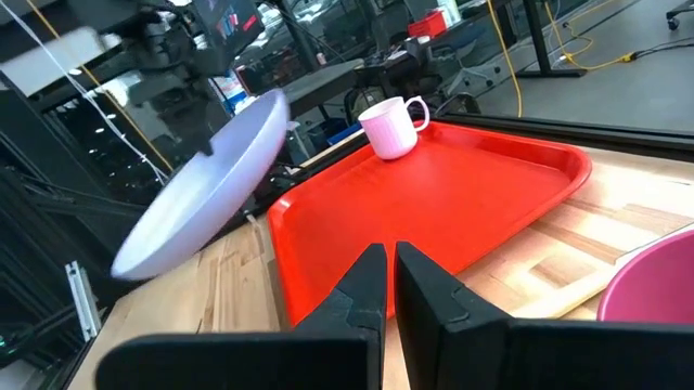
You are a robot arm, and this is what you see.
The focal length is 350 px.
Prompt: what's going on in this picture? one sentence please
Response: a gripper points at a red tray with a pale pink mug on it, on a wooden tabletop in a cluttered workspace, with a pale purple dish held up on the left and part of a pink item on the right.

Prompt: Guess how far the tray at pixel column 435, row 206 is from the lens. Reply in plain English.
Response: I'd estimate 0.455 metres.

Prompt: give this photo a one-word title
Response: tableware

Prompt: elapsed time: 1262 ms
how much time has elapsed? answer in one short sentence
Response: 1262 ms have elapsed.

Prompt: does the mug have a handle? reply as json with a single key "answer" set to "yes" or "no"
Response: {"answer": "yes"}

